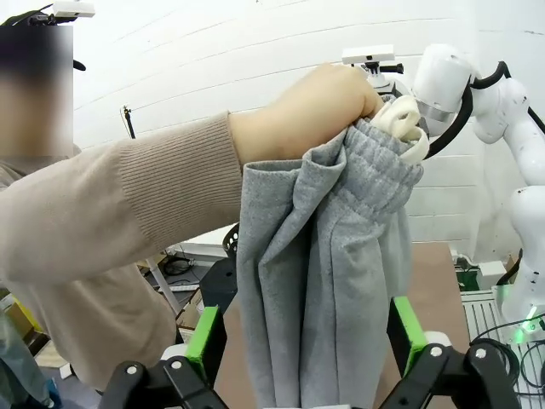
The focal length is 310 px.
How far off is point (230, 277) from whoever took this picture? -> around 1385 millimetres
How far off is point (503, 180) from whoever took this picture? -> around 1430 millimetres
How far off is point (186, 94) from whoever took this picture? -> around 1882 millimetres
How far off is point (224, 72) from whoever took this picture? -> around 1756 millimetres
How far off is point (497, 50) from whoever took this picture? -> around 1215 millimetres
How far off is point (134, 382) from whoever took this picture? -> around 81 millimetres
